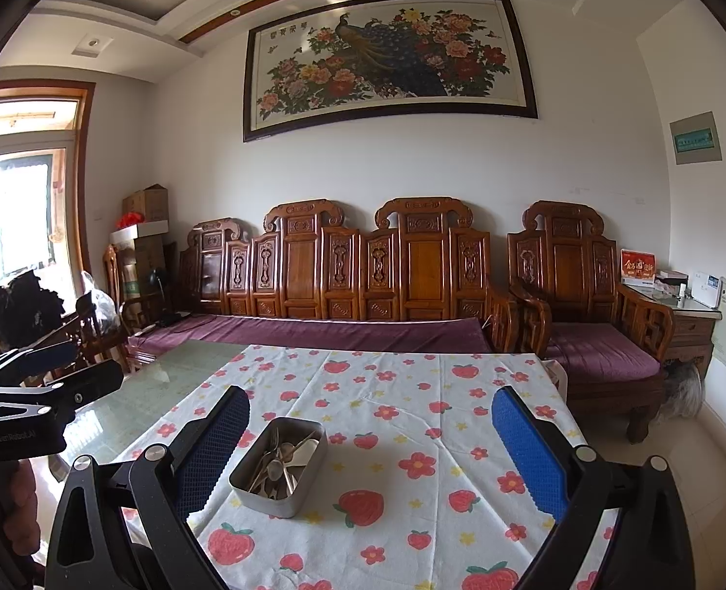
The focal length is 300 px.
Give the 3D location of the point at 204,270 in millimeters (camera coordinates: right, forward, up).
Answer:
(-1128, 1923, 181)

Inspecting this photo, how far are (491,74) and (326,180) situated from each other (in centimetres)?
118.1

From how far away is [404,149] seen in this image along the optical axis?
151.7 centimetres

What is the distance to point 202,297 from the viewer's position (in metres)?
1.923

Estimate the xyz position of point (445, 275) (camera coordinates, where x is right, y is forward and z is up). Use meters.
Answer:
(0.426, 1.523, 0.106)

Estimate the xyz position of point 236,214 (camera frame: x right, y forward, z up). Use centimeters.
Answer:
(-85.8, 185.3, 55.1)

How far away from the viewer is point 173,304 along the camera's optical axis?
1961 mm

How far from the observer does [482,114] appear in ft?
4.435

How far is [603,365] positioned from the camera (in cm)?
84.5

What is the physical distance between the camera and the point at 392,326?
148.0 cm

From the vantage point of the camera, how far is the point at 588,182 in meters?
1.275

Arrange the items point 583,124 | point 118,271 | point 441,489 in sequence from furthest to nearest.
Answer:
point 118,271 > point 583,124 > point 441,489

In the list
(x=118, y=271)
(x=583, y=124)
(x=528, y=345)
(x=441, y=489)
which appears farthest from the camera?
(x=118, y=271)

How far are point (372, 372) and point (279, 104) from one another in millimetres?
1710

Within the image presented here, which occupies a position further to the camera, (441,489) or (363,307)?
(363,307)

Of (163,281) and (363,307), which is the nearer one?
(363,307)

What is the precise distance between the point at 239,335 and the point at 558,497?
1.580 m

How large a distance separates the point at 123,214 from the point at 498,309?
2756 millimetres

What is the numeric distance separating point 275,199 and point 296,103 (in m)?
0.636

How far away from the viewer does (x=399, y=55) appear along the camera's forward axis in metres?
1.342

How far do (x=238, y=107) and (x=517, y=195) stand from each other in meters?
1.881

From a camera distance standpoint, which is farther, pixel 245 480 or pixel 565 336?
pixel 565 336

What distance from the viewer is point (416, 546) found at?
31.6 cm
